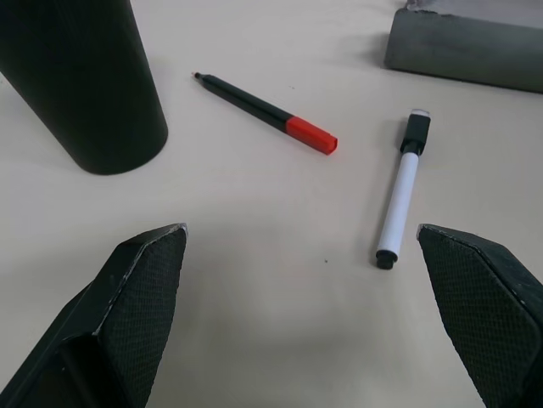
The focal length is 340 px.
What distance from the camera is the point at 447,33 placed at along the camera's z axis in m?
0.214

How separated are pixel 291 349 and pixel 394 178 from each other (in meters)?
0.099

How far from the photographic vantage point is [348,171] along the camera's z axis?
0.173 metres

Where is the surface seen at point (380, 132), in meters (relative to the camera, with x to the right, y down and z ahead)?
(0.061, -0.042, 0.189)

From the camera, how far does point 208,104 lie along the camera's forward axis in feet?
0.703

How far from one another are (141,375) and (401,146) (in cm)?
16.3

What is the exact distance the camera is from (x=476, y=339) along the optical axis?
0.073 meters

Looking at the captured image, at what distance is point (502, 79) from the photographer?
0.704ft

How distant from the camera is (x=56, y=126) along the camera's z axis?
0.163 metres

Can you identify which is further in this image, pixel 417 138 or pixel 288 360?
pixel 417 138

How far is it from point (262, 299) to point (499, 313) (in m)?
0.082

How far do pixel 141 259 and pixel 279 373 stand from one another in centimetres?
6.8

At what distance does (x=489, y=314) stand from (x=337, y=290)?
6.7 centimetres

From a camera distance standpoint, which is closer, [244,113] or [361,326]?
[361,326]

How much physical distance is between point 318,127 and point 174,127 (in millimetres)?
87

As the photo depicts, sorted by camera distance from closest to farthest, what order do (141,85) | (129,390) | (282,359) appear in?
1. (129,390)
2. (282,359)
3. (141,85)

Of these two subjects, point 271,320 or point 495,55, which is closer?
point 271,320

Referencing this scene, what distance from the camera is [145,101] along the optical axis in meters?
0.175

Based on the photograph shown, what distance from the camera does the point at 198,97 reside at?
22.0cm

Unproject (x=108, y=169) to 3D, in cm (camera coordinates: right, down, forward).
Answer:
(-9.0, -2.0, 18.2)

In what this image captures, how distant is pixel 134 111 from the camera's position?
0.565 ft

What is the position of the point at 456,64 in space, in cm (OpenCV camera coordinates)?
(12.4, -9.6, 22.1)

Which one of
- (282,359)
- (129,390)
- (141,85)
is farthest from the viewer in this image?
(141,85)
